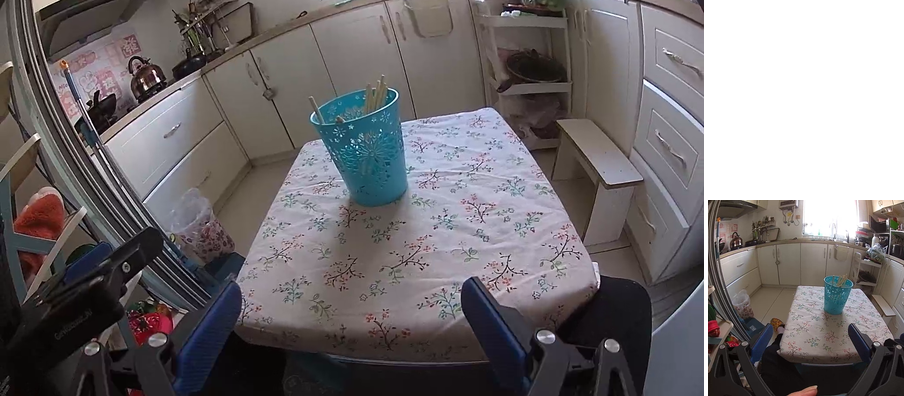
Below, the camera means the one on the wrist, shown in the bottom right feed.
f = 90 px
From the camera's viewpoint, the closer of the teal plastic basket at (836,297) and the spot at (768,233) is the teal plastic basket at (836,297).
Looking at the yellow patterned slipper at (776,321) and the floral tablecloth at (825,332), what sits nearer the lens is the floral tablecloth.
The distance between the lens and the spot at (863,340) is 69 mm.
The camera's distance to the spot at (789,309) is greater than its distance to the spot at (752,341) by 1060 mm.
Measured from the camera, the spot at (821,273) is 1305 mm away.
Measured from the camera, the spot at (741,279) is 1018 mm away.
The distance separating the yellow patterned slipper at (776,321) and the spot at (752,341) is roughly 803 mm.
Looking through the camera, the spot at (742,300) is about 814 mm away.
